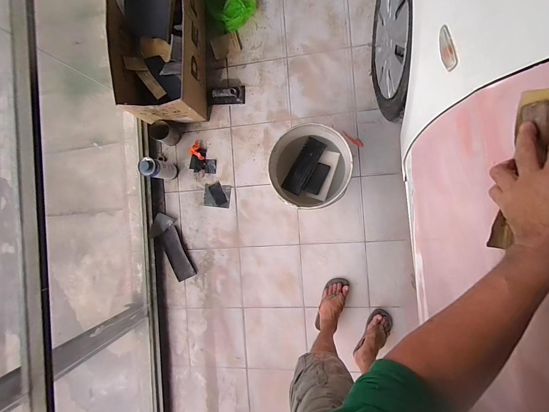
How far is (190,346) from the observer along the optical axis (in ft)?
4.575

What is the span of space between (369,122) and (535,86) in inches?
35.33

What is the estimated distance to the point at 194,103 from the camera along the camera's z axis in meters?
1.170

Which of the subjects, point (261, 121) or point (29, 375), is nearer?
point (29, 375)

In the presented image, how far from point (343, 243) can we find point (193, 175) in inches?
33.02

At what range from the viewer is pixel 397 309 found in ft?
3.986

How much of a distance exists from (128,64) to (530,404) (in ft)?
5.362

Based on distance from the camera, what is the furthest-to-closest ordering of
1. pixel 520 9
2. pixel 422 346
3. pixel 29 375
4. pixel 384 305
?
pixel 384 305 → pixel 29 375 → pixel 520 9 → pixel 422 346

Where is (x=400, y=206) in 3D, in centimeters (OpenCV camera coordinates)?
(58.5, 0.3, 121.5)

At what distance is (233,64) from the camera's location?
1.336 m

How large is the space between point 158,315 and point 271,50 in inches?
59.05

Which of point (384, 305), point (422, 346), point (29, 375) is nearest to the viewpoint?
point (422, 346)

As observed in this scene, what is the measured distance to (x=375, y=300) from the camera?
48.81 inches

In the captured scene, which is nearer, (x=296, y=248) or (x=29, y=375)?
(x=29, y=375)

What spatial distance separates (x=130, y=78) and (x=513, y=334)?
1.477 metres

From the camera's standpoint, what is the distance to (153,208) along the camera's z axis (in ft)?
4.555

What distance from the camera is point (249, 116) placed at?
1323 mm

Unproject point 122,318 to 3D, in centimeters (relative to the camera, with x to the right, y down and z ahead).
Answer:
(-72.3, 53.7, 124.8)

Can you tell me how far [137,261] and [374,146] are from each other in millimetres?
1471

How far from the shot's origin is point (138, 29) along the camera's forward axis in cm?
122.8

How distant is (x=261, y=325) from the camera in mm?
1361

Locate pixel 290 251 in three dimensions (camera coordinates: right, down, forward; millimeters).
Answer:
(80, 227, 1304)

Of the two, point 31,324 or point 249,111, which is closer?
point 31,324
